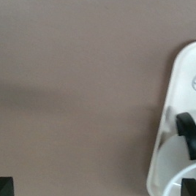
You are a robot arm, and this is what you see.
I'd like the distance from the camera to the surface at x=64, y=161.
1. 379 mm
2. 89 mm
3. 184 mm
1

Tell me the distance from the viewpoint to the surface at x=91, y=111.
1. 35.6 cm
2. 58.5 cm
1

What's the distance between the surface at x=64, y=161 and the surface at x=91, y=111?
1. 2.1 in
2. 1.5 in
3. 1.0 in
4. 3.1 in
4

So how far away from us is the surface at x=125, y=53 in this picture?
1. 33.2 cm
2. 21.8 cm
1

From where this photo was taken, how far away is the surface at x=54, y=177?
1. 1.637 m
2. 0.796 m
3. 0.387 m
3

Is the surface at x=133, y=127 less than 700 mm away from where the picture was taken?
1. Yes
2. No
1

